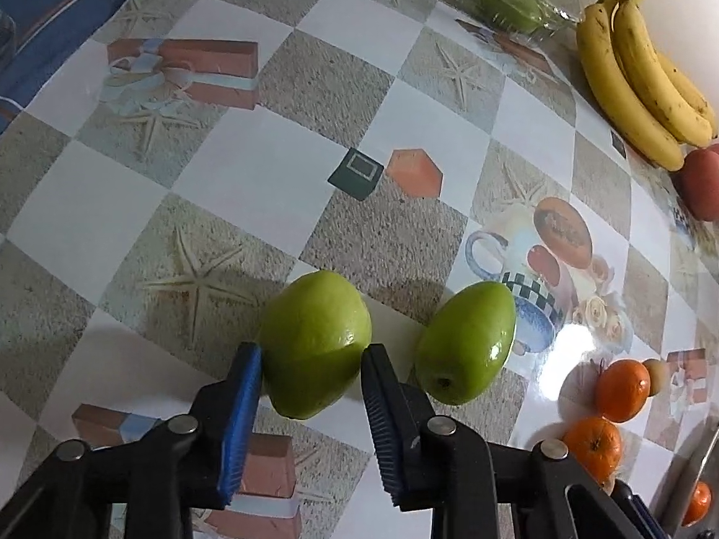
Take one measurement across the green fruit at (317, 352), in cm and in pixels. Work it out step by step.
True span ≈ 4.3 cm
Edges: (299, 278), (331, 403)
Apparent span = √((331 - 299)² + (403 - 278)²) = 129 px
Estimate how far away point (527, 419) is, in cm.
15.6
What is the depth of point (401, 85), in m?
0.199
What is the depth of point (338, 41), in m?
0.201
